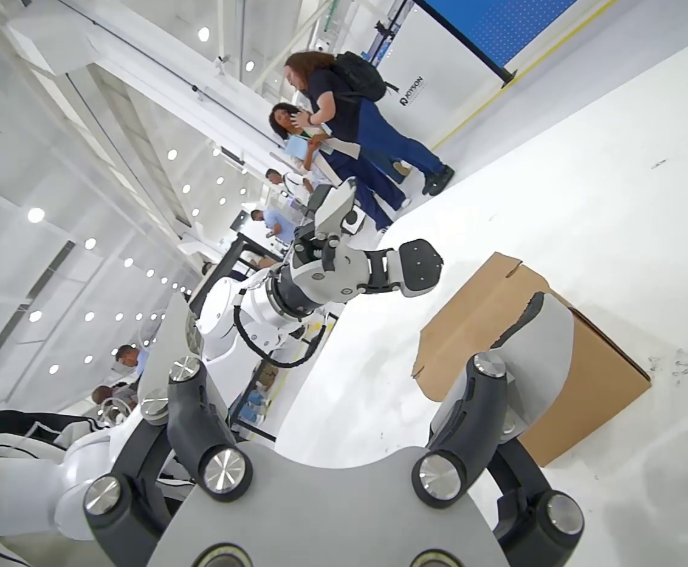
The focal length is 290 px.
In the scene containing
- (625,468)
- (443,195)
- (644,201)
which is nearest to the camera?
(625,468)

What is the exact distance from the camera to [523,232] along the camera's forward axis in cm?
31.2

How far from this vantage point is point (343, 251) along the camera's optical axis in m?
0.276

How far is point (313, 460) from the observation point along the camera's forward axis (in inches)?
17.82

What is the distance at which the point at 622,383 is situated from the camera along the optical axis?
15.4cm

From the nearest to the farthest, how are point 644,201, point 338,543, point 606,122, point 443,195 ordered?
point 338,543
point 644,201
point 606,122
point 443,195

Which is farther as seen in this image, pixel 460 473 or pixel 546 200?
pixel 546 200

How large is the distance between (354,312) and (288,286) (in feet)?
1.249

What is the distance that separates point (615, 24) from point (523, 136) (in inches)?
31.50

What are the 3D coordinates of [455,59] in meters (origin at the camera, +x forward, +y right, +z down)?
(2.569, 1.007, -2.058)

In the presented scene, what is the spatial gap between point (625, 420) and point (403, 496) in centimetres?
17.9

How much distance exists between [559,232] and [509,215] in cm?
8.8

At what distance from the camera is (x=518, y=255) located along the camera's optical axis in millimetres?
301

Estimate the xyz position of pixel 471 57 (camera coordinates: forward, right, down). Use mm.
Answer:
(2500, 1128, -2021)

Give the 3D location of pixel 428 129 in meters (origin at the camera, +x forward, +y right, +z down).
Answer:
(3.310, 0.939, -1.768)

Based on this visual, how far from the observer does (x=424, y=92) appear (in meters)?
2.976

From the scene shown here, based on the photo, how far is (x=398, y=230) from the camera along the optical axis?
2.285 ft

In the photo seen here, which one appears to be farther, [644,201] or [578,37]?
[578,37]

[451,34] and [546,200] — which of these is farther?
[451,34]

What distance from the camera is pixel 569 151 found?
1.018ft

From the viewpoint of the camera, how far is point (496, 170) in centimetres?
43.3

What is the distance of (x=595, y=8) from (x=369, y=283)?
299.2cm

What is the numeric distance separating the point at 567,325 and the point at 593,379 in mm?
111
